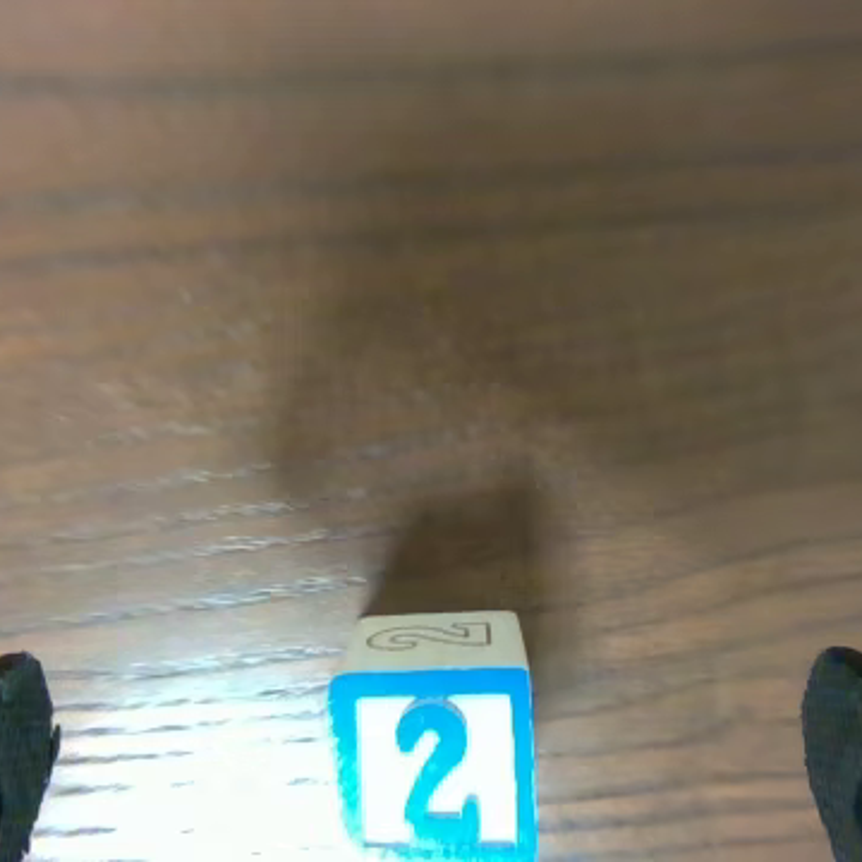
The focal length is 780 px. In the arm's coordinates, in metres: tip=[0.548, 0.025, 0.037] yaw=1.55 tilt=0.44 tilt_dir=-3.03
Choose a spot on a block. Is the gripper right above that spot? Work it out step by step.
Block: pixel (432, 683)
Going straight down, the gripper lands at: (422, 673)
Gap right in the picture: about 0.002 m
Gap up in the picture: about -0.001 m
Picture right, in the arm's axes = (cos(yaw), sin(yaw)) = (cos(1.55), sin(1.55)) = (0.021, 1.000)
Picture up, in the arm's axes = (-sin(yaw), cos(yaw)) = (-1.000, 0.021)
Move = gap right * picture right + gap up * picture up = 0.002 * (0.021, 1.000) + (-0.001) * (-1.000, 0.021) = (0.001, 0.002) m
New position = tip + move = (0.548, 0.025) + (0.001, 0.002) = (0.549, 0.027) m
Distance to move = sqrt(0.001^2 + 0.002^2) = 0.002 m
Lined up (within 0.02 m)? 0.002 < 0.02, so yes
